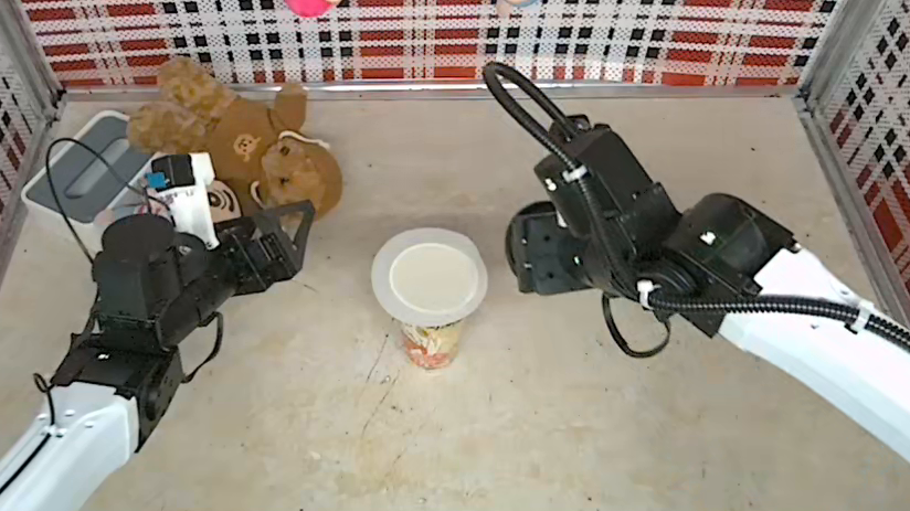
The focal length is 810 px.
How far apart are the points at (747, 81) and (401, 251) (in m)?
0.724
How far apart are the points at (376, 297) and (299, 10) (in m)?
0.411
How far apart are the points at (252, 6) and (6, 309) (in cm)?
52.6
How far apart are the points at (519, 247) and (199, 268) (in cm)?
28.3
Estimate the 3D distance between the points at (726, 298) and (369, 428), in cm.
51.7
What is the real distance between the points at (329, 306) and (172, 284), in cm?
37.0
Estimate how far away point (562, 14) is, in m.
1.210
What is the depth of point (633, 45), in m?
1.250
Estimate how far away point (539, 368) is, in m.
0.954
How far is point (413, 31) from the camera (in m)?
1.231
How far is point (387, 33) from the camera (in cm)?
123.7
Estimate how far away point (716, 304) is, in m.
0.507
